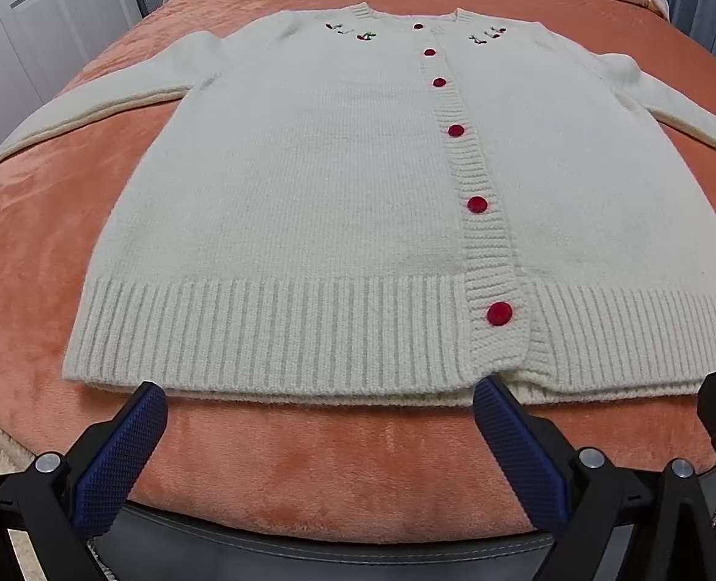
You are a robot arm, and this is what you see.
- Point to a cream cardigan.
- (x=319, y=192)
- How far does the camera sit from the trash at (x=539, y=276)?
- no trash in this image
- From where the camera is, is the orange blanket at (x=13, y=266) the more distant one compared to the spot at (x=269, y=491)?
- yes
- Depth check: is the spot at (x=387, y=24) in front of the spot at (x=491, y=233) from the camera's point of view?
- no
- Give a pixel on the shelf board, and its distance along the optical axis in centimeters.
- not in this picture
